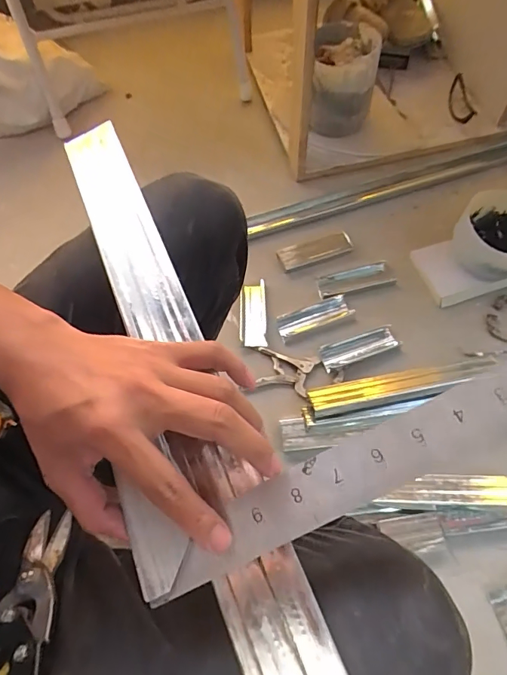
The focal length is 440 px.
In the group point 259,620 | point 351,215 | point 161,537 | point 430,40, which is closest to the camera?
point 259,620

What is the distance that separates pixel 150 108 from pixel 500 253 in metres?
1.03

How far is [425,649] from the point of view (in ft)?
0.77

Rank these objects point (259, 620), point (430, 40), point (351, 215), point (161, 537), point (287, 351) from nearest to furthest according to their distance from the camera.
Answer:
point (259, 620) < point (161, 537) < point (287, 351) < point (351, 215) < point (430, 40)

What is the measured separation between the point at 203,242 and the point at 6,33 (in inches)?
36.46

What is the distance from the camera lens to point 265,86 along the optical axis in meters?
1.10

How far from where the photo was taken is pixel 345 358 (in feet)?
2.45

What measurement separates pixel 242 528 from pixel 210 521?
21mm

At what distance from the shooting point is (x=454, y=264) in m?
0.79

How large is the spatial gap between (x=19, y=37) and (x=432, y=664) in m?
1.20

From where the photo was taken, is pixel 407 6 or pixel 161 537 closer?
pixel 161 537

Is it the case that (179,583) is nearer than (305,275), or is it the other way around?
(179,583)

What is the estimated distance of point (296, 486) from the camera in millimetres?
255

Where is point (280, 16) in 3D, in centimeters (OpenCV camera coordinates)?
(6.2, -74.0, 100.9)

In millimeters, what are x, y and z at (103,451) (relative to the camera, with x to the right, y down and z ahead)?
(-81, 62, 237)

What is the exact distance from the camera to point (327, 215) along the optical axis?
2.957 ft

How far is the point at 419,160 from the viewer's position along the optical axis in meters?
0.93

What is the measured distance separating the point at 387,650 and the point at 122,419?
0.19 m

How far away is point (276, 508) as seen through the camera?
25.3 cm

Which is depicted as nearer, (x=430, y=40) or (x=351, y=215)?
(x=351, y=215)

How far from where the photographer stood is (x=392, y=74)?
3.266 ft

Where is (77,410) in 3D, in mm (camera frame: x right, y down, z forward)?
(-96, 40, 238)

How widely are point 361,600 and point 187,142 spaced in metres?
1.36
